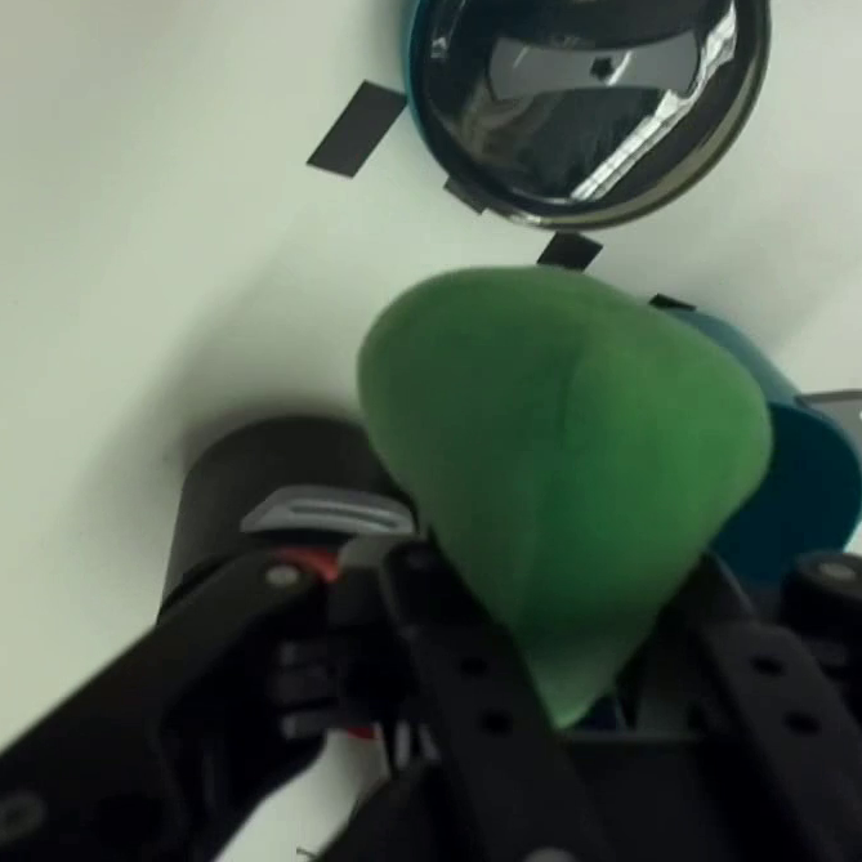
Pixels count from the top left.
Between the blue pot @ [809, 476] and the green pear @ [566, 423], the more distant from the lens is the blue pot.
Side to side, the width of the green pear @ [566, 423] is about 4.9 cm.
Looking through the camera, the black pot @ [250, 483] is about 35.0 cm away.
